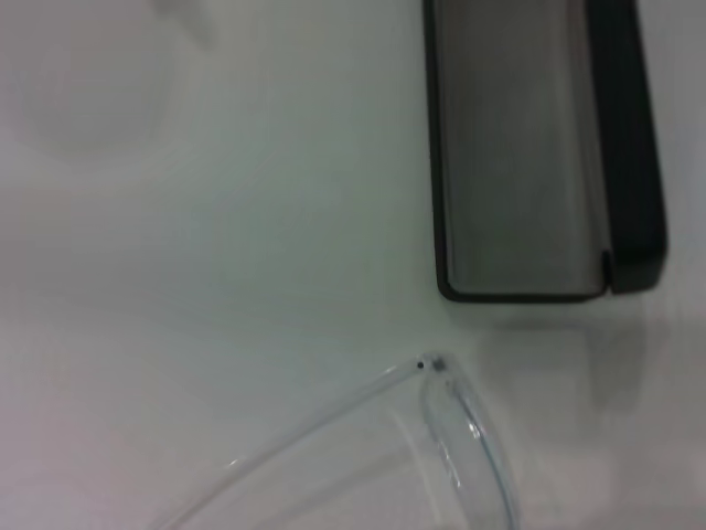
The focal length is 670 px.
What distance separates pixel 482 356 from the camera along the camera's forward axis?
0.915 feet

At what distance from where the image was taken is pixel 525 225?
0.942 feet

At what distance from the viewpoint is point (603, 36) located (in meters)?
0.236

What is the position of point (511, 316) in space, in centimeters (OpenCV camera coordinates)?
(6.4, 2.1, 28.4)

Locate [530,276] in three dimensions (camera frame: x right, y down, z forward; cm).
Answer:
(7.2, 0.4, 28.3)

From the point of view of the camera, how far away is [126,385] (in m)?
0.260

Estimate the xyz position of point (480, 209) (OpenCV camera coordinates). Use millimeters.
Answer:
(52, -25, 287)

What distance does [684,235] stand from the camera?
0.991 ft

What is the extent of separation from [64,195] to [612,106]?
0.696ft

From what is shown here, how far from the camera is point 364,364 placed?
0.894ft

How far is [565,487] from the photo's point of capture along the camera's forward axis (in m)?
0.272

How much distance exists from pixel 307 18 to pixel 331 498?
0.206m

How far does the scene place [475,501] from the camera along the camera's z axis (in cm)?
26.7

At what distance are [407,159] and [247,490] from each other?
15.2 centimetres

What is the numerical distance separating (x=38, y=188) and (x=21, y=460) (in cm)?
10.6

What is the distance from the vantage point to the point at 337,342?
0.273 meters

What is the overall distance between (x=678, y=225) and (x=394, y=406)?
0.153m
